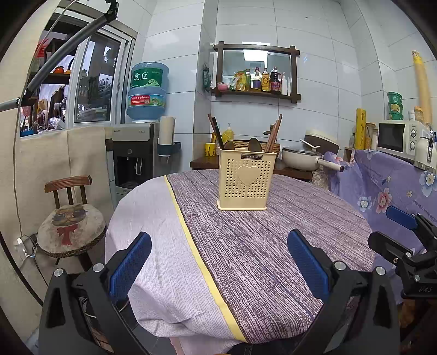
<question>Which of the round table at pixel <273, 259> or the cream perforated utensil holder at pixel <246, 179> is the shorter distance from the camera?</question>
<answer>the round table</answer>
<question>What is the range offset of the spot at <232, 109> behind the spot at <203, 174>? (Unit: inches) No need to be exact.</question>
<answer>24in</answer>
<question>Can you tell how far the spot at <166, 253> is from the camera? (Unit: inches) No need to be exact.</question>
<answer>10in</answer>
<question>What's the distance to the spot at <239, 260> from the camera position? (Unit: inches) No need to be exact.</question>
<answer>10in</answer>
<question>Please report the distance between the lens and the spot at <328, 95>. (Unit: inches) No need to be exact.</question>
<answer>44in</answer>
<question>The spot at <312, 271> is how far from the camera? (Unit: inches) No need to be exact.</question>
<answer>3in</answer>
